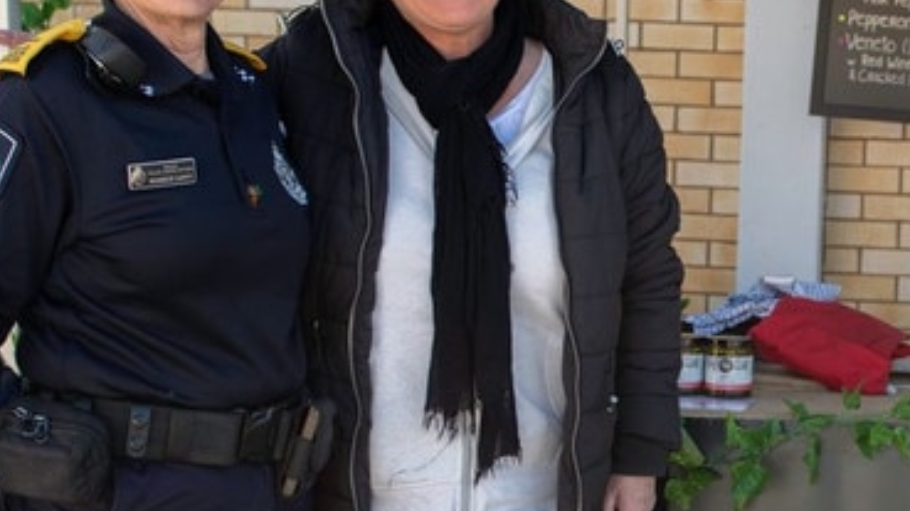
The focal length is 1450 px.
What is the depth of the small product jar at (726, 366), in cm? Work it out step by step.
Opposite edges: (729, 336), (729, 397)
Physical span ≈ 13.1 cm
Span in the image = 397 - 336 = 61 px
Depth = focal length · physical span / span in the image = 1450 · 13.1 / 61 = 311.4 cm
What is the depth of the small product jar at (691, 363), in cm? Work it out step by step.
Opposite edges: (691, 333), (689, 394)
Physical span ≈ 13.4 cm
Span in the image = √((691 - 689)² + (394 - 333)²) = 61 px
Depth = focal length · physical span / span in the image = 1450 · 13.4 / 61 = 318.5 cm
